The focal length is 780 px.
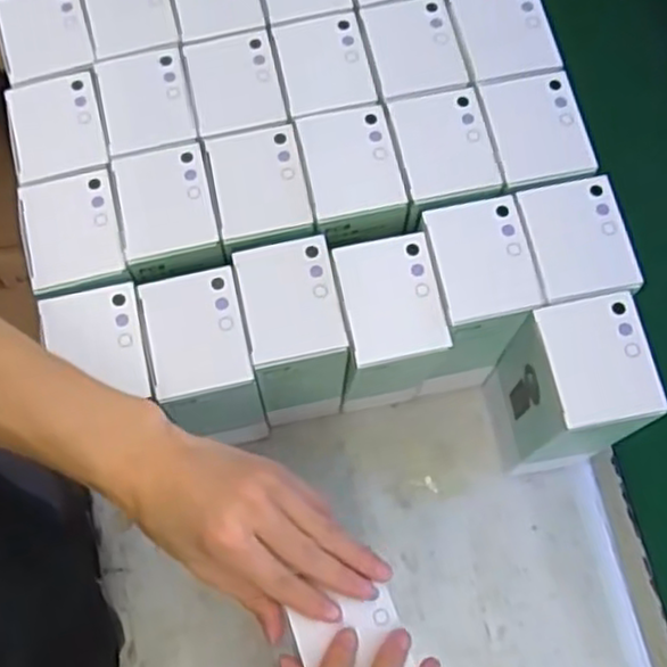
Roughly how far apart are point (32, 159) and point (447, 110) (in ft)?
0.94

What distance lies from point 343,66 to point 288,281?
165mm

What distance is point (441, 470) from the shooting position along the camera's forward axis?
64.9cm

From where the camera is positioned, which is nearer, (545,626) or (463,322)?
(463,322)

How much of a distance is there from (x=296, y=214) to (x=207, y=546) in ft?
0.75

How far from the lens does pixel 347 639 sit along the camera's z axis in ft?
1.36

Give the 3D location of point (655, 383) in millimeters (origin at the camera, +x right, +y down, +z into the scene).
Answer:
(192, 30, 474)

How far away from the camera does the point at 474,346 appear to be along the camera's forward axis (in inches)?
21.53

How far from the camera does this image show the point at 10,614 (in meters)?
0.41

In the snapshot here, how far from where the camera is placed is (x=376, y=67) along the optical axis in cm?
55.1

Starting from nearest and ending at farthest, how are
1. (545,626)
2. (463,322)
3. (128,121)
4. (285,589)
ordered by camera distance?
(285,589)
(463,322)
(128,121)
(545,626)

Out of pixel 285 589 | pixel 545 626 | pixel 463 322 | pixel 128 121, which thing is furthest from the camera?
pixel 545 626

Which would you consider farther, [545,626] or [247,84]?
[545,626]

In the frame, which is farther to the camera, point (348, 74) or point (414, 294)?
point (348, 74)

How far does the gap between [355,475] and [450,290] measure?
221mm

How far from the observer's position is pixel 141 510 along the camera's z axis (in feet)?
1.33

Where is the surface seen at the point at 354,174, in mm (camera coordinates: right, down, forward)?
(14, -105, 523)

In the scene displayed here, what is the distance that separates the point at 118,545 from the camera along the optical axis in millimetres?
620

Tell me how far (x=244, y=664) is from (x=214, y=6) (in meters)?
0.50

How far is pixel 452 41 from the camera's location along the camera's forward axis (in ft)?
1.83

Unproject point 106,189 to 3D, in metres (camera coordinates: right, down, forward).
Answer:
(-0.155, -0.098, 0.527)

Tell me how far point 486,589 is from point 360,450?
5.94 inches

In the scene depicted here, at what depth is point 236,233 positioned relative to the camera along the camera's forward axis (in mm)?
507
